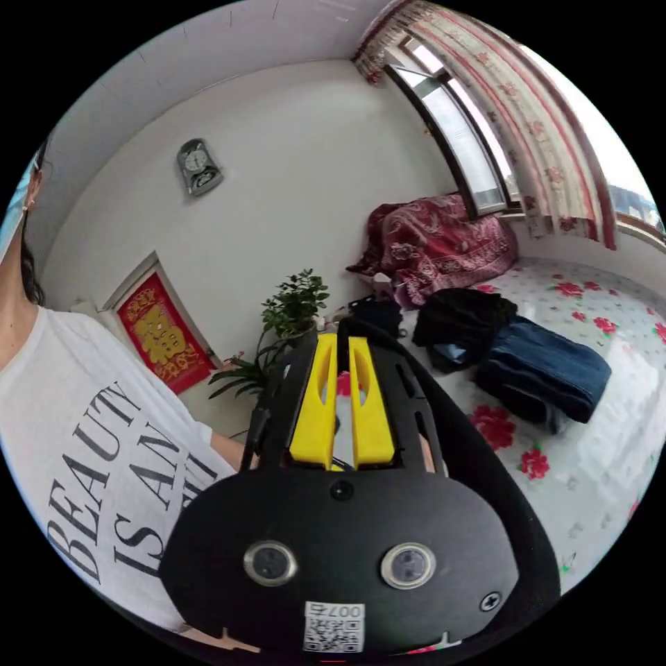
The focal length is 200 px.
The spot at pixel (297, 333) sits one hundred sixteen centimetres from the camera.
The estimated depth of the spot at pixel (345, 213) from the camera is one hundred forty-one centimetres.
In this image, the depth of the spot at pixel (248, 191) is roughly one hundred twenty-two centimetres.
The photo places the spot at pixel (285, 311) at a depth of one hundred fifteen centimetres.
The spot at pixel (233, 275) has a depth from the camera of one hundred forty-three centimetres.
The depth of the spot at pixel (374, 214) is one hundred forty-two centimetres.
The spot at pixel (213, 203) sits one hundred nineteen centimetres from the camera.
